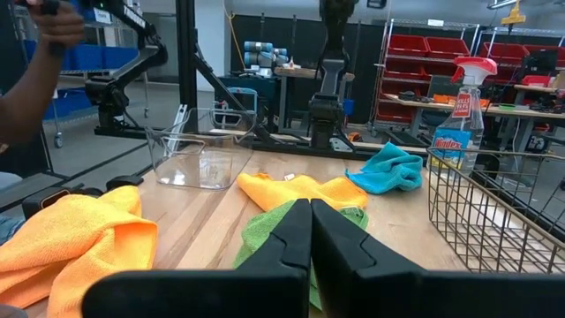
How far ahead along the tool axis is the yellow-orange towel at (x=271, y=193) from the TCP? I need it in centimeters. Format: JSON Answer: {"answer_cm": 32.6}
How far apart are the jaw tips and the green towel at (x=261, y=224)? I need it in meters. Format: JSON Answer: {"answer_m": 0.212}
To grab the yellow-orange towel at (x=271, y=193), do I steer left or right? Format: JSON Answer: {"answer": "left"}
